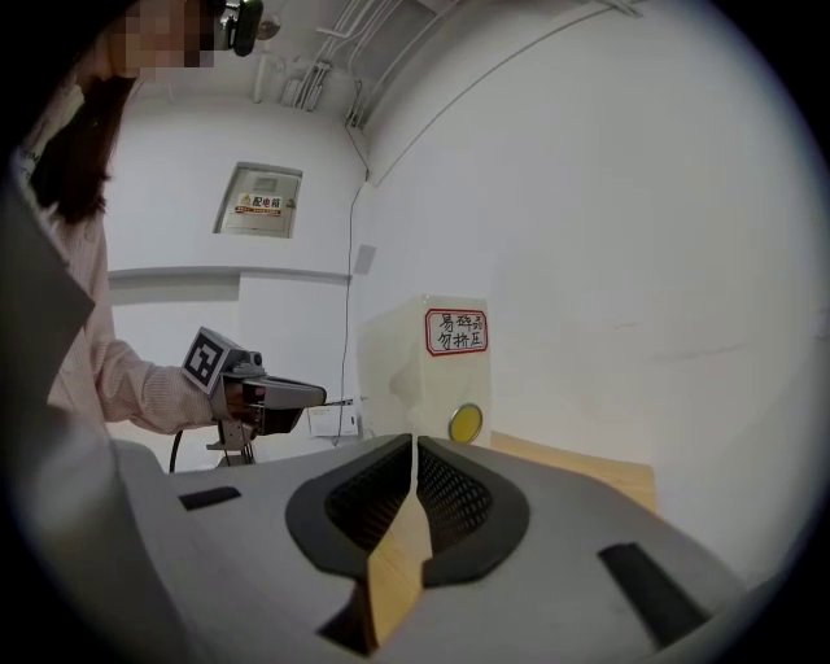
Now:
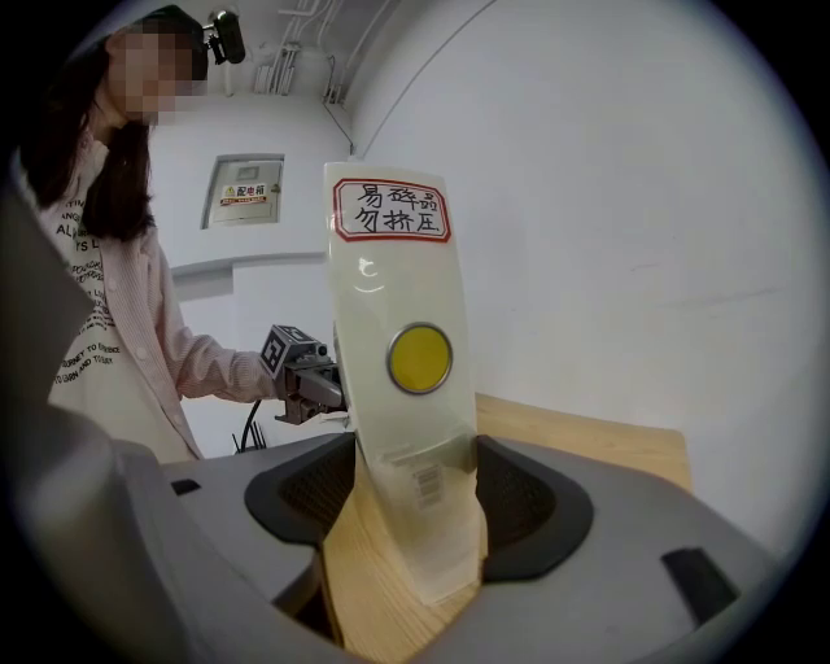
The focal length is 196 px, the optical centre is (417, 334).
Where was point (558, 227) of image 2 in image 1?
[555, 284]
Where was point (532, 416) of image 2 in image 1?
[520, 449]
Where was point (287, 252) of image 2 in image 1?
[296, 269]
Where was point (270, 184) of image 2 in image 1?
[286, 199]
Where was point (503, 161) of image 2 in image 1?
[512, 216]
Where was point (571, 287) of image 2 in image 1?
[562, 338]
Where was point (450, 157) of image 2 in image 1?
[463, 204]
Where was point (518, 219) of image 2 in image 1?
[520, 272]
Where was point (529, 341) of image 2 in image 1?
[522, 382]
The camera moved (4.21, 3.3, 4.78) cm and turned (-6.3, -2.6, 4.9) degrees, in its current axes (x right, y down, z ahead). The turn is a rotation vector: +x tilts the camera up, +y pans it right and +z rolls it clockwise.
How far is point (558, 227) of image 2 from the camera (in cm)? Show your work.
Same point in image 1: (555, 284)
Lens distortion: too large to triangulate
Depth ≈ 33.7 cm
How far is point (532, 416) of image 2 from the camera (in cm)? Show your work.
Same point in image 1: (520, 449)
Lens distortion: too large to triangulate
Depth ≈ 40.1 cm
